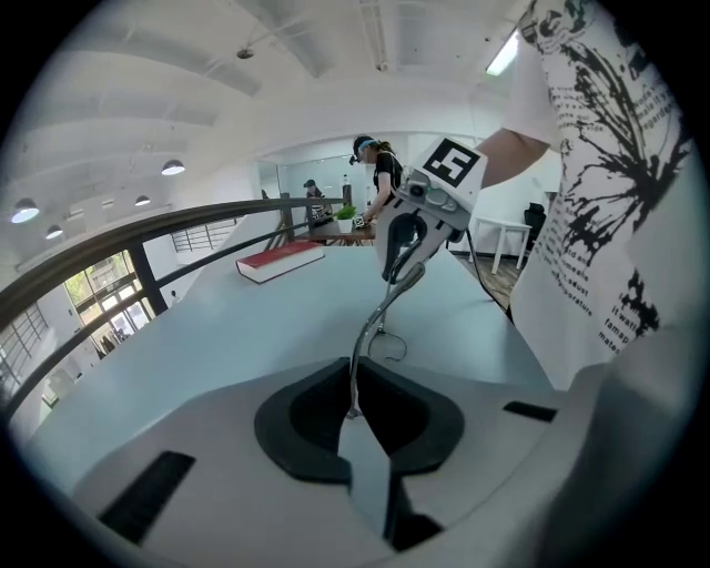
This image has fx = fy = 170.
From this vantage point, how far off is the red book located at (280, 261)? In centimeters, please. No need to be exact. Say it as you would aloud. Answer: forty-nine centimetres
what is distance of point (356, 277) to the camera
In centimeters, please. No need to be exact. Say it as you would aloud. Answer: forty-six centimetres
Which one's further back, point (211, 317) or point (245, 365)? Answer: point (211, 317)
